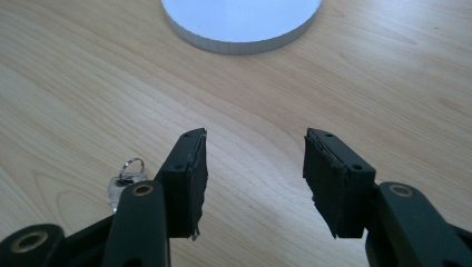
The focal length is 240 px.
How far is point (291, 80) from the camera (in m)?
0.216
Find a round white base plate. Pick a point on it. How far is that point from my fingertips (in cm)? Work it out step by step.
Where the fingertips would meet: at (254, 147), depth ≈ 11.2 cm
Round white base plate: at (236, 27), depth ≈ 22.6 cm
Ahead = object depth − fingertip depth = 22.6 − 11.2 = 11.4 cm
Right of the fingertips ≈ -0.8 cm
Down from the fingertips ≈ -10.6 cm
Distance = √(ahead² + right² + down²) = √(11.4² + (-0.8)² + (-10.6)²) = 15.6 cm
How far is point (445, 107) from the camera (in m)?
0.200
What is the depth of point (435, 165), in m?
0.181
